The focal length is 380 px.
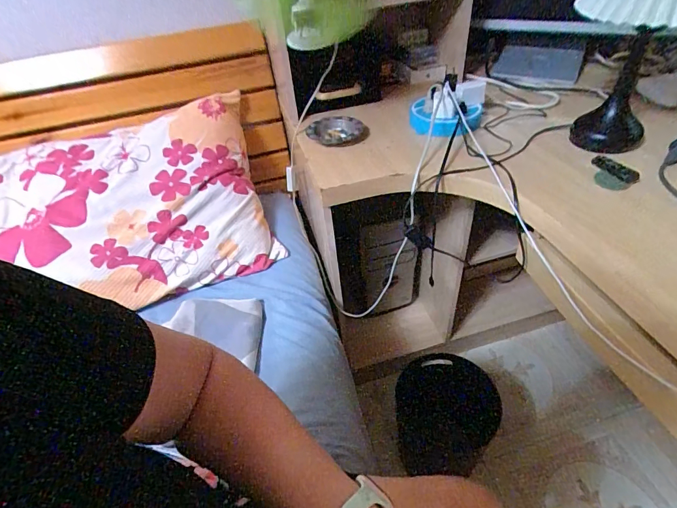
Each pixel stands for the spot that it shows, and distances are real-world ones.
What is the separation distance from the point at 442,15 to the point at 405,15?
14.1cm

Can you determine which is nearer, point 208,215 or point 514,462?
point 208,215

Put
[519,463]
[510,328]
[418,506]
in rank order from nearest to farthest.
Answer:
[418,506] < [519,463] < [510,328]

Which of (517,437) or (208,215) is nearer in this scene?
(208,215)

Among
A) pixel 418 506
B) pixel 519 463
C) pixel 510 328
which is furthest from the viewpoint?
pixel 510 328

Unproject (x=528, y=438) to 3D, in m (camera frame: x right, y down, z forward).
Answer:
(0.527, 0.512, 1.060)

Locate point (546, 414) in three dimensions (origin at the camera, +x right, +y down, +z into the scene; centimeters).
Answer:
(60.1, 46.3, 110.3)

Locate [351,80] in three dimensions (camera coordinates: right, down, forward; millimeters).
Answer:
(29, -386, 851)

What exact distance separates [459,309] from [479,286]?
4.64 inches

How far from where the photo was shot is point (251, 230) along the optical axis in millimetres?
871

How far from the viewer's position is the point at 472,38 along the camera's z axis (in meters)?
0.927

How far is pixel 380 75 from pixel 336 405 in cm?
79.1

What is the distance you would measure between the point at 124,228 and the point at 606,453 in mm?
1306

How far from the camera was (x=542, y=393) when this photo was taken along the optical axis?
114.5 cm

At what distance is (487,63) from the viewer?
3.287 ft

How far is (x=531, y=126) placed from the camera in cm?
81.7

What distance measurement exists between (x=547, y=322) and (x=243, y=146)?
107.6 centimetres

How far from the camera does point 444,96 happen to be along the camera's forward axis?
0.736m

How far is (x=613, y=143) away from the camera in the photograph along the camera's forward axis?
66.0 cm

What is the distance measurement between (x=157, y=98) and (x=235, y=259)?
44.9 centimetres

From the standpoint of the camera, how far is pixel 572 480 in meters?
0.964

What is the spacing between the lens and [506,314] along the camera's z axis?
1.223 m
